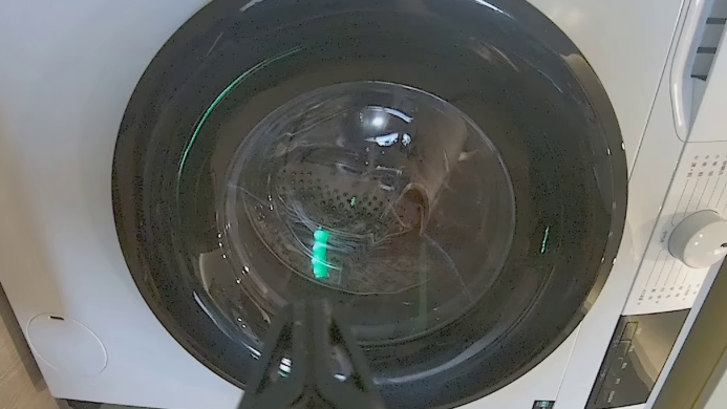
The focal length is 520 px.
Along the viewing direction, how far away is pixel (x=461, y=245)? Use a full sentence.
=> In camera coordinates, pixel (x=461, y=245) has a depth of 534 mm.
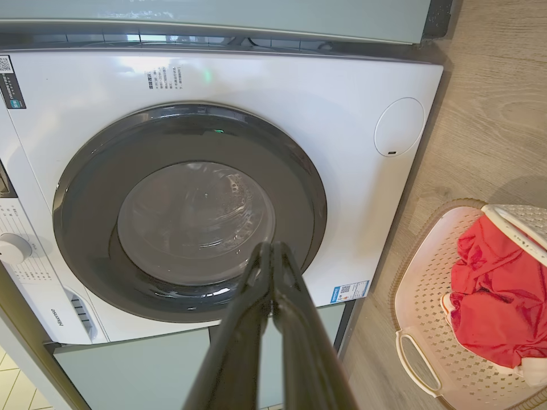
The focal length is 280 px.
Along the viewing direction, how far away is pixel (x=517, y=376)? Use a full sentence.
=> In camera coordinates, pixel (x=517, y=376) has a depth of 407 mm.
